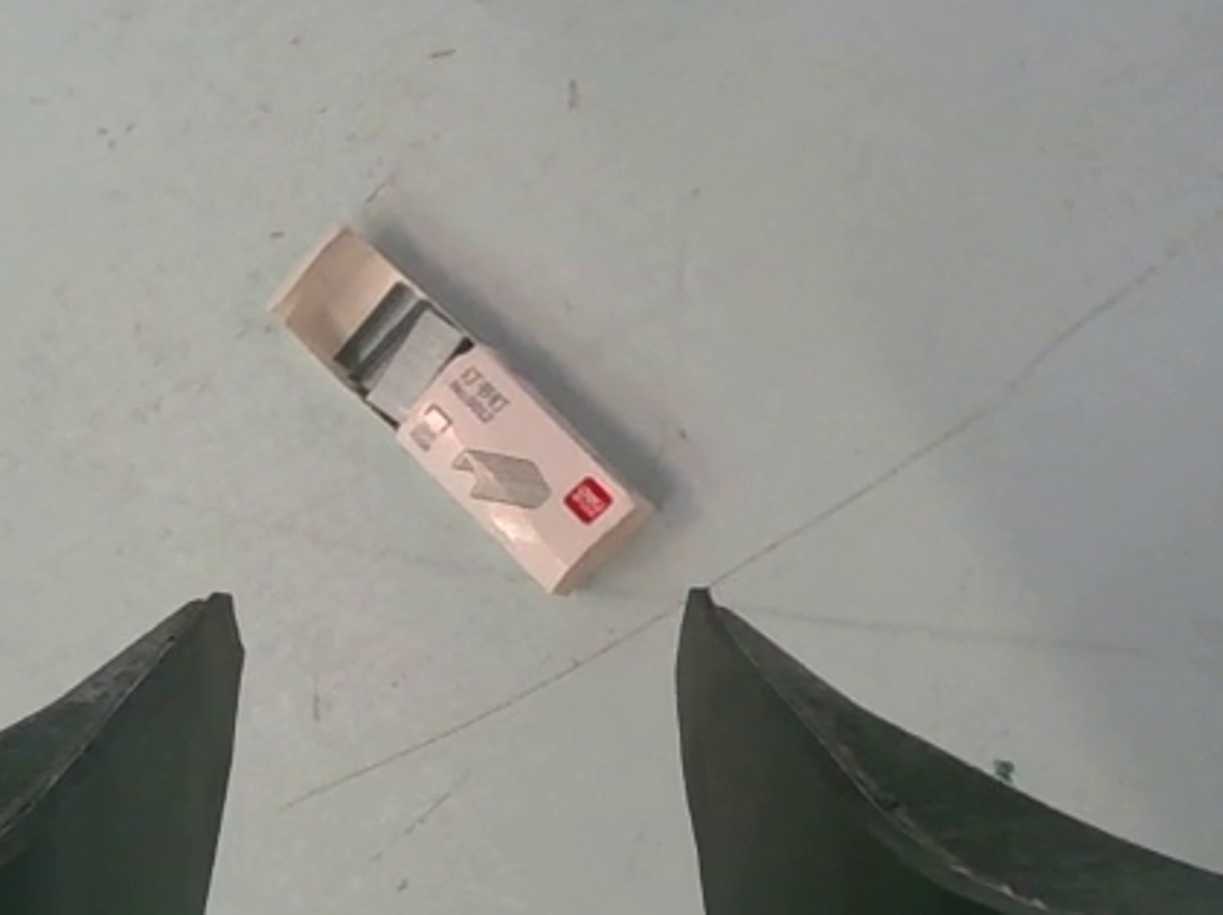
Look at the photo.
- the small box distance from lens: 28.7 centimetres.
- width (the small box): 3.0 centimetres.
